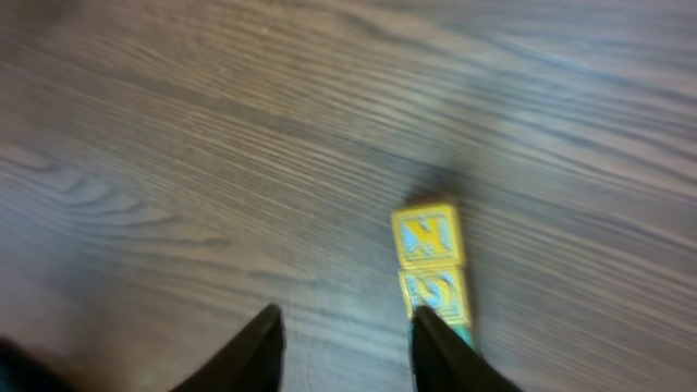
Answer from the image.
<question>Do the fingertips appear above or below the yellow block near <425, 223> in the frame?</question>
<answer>below</answer>
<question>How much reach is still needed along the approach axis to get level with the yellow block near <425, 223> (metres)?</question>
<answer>0.079 meters</answer>
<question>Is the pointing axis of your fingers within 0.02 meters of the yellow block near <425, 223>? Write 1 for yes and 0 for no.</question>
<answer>0</answer>
